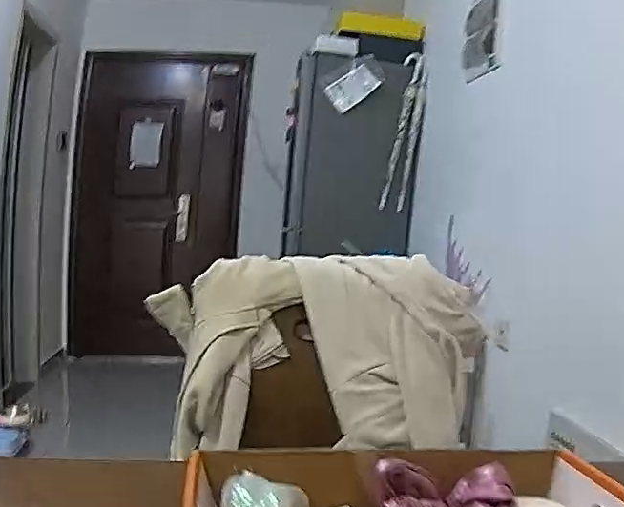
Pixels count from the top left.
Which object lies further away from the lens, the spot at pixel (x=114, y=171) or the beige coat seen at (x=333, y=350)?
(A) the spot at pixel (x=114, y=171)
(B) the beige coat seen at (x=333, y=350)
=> A
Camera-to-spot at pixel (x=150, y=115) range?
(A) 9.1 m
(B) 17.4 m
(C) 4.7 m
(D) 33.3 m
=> C
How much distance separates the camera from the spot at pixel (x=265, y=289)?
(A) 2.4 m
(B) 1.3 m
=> B
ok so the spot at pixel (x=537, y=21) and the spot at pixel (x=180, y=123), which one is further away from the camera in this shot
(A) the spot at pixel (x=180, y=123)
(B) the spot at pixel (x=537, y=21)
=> A
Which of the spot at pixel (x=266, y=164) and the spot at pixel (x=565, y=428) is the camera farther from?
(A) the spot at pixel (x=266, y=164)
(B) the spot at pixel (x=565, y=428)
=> A
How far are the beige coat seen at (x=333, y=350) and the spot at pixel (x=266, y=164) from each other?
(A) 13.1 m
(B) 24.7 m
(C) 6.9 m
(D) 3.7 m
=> D
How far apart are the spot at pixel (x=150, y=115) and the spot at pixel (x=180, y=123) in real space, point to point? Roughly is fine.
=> 0.2 m
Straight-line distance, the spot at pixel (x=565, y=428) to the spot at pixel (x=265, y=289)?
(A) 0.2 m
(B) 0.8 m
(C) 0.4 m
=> B
